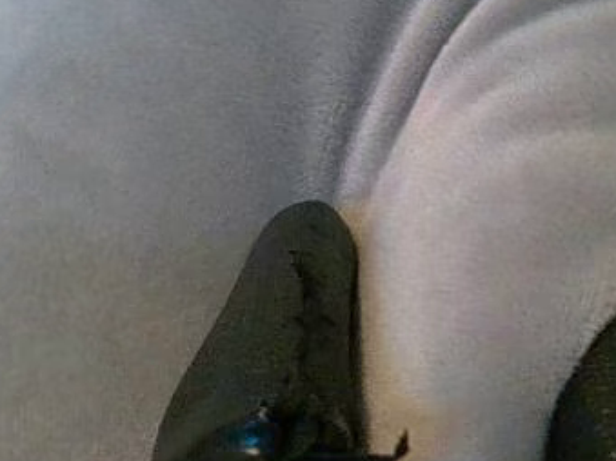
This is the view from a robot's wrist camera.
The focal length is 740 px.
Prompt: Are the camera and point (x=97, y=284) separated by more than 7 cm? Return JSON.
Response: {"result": true}

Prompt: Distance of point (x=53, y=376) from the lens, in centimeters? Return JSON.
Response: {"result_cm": 9.4}

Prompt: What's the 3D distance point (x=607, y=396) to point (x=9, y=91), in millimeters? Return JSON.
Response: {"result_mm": 90}

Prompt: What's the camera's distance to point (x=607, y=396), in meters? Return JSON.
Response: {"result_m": 0.064}

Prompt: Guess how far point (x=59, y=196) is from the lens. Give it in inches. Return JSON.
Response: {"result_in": 4.1}

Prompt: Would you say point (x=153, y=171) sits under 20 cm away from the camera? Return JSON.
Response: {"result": true}

